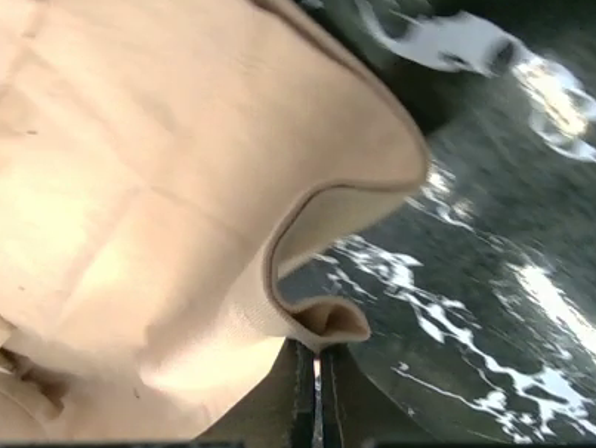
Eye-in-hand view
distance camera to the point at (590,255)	16.6 cm
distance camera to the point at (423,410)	28.8 cm
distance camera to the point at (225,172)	21.0 cm
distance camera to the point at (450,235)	18.7 cm
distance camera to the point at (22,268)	37.8 cm
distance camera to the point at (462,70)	14.3 cm
